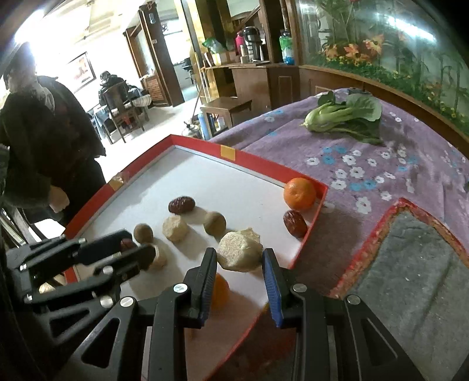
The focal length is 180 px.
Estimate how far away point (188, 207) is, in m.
0.191
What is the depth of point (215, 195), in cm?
21.1
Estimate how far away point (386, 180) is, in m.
0.194
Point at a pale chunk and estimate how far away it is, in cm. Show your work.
Pixel: (239, 253)
Edge pixels: (235, 231), (244, 272)
Size in pixels = sqrt((244 - 235)**2 + (272 - 231)**2) = 42 px
Real size ~ 2.8 cm
Distance = focal length * real size / size in pixels = 180 * 2.8 / 42 = 12.0 cm
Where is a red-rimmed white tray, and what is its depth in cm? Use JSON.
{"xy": [252, 163], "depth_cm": 22.0}
